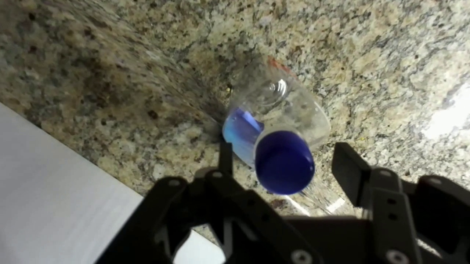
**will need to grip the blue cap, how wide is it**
About 0.029 metres across.

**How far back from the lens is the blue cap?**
About 0.133 metres from the camera.

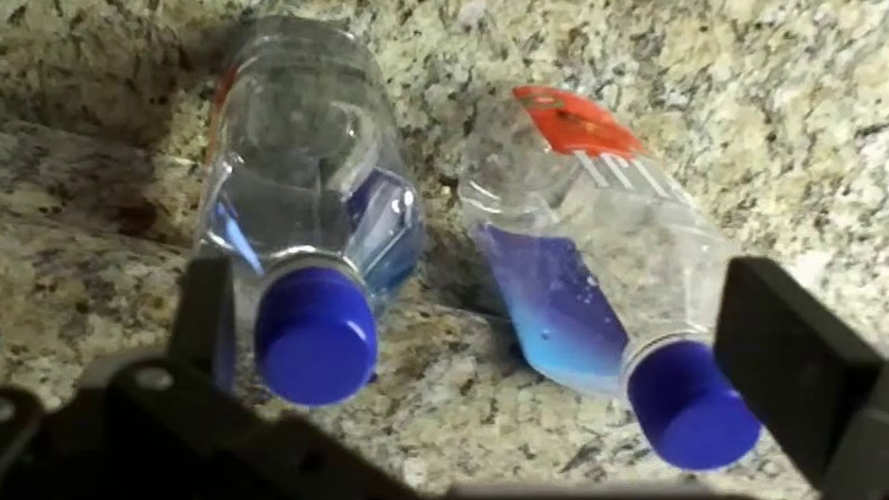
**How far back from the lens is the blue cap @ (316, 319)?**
About 0.206 metres from the camera.

